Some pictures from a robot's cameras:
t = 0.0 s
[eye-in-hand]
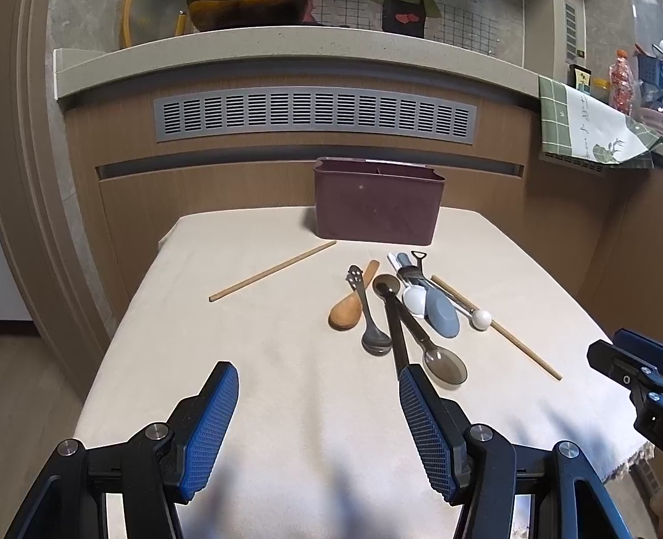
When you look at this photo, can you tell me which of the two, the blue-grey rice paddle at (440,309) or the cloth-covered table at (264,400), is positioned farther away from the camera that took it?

blue-grey rice paddle

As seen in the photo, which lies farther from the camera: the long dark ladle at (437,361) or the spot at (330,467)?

long dark ladle at (437,361)

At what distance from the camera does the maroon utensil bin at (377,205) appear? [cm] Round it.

45

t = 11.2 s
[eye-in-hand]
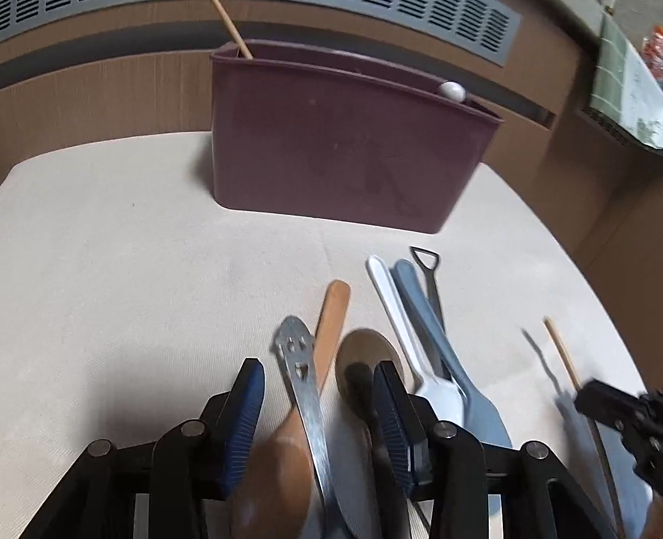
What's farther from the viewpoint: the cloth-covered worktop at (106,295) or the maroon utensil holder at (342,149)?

maroon utensil holder

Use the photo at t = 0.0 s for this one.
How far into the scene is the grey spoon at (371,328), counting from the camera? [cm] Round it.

32

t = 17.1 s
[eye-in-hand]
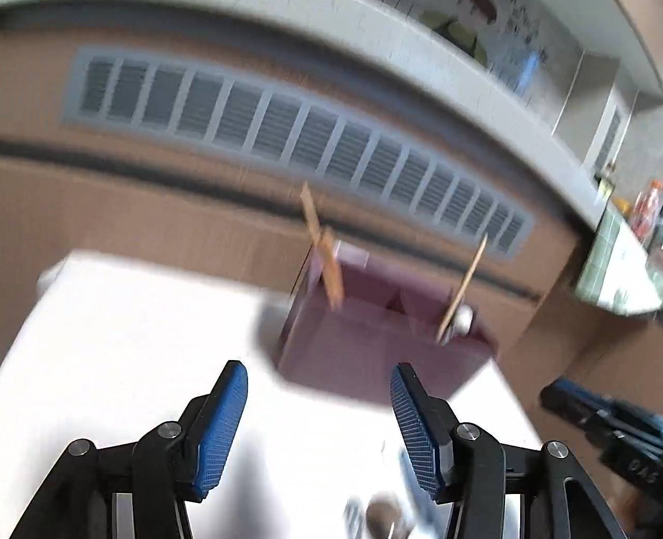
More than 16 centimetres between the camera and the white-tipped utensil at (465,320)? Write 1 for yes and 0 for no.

1

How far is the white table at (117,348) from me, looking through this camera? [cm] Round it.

22

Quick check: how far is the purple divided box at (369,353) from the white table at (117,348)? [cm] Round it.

21

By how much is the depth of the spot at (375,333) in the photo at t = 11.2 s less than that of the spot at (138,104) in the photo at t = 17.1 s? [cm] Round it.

6

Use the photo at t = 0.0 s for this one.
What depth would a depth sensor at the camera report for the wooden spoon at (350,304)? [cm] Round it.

33

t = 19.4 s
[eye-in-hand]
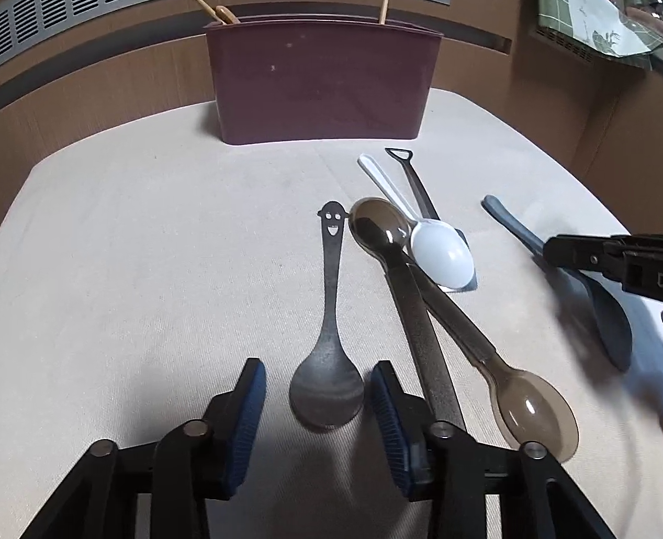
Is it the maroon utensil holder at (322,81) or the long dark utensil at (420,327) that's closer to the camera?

long dark utensil

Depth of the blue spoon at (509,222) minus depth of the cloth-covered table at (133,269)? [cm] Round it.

5

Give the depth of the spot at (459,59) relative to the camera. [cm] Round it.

38

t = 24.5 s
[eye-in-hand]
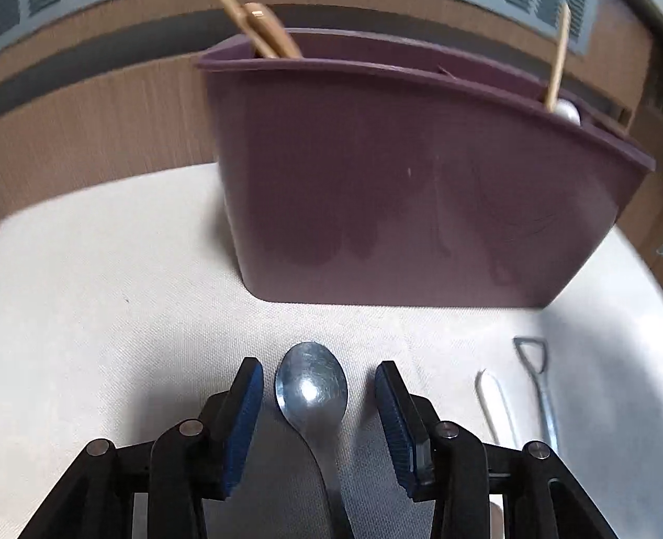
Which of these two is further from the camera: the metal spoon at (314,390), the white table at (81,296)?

white table

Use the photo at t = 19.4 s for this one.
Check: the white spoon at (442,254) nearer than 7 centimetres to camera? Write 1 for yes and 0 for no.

0

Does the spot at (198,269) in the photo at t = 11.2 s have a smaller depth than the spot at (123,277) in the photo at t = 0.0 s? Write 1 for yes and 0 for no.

1

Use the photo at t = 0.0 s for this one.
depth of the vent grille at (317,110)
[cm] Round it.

50

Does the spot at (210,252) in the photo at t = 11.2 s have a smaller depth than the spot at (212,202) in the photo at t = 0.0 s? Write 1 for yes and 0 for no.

1

